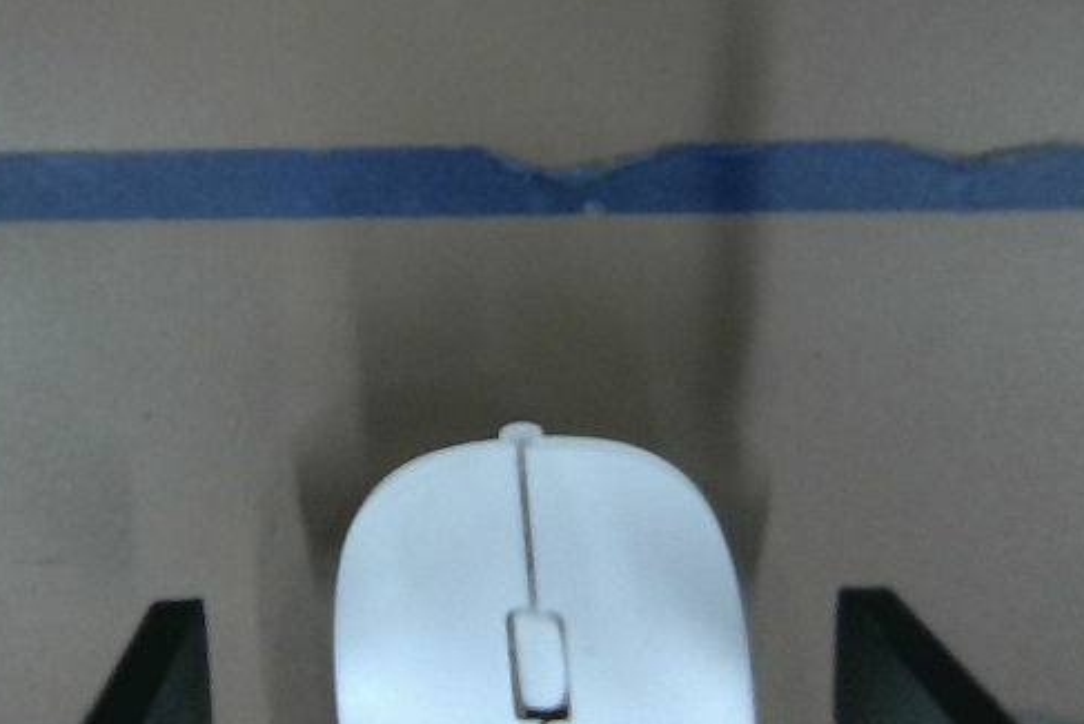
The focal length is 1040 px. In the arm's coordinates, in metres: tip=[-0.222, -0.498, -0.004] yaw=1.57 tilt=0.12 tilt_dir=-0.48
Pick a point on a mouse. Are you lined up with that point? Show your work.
Mouse: pixel (539, 615)
Where the gripper would land: (514, 615)
Error right in the picture ≈ 0.003 m
Error up in the picture ≈ 0.012 m
Picture right, in the arm's axes = (cos(yaw), sin(yaw)) = (cos(1.57), sin(1.57)) = (0.001, 1.000)
Picture up, in the arm's axes = (-sin(yaw), cos(yaw)) = (-1.000, 0.001)
Move = error right × picture right + error up × picture up = 0.003 × (0.001, 1.000) + 0.012 × (-1.000, 0.001) = (-0.012, 0.003) m
Goal = tip + move = (-0.222, -0.498) + (-0.012, 0.003) = (-0.234, -0.495) m
Distance to move = √((-0.012)² + 0.003²) = 0.012 m
Lined up (within 0.02 m)? 0.012 < 0.02, so yes
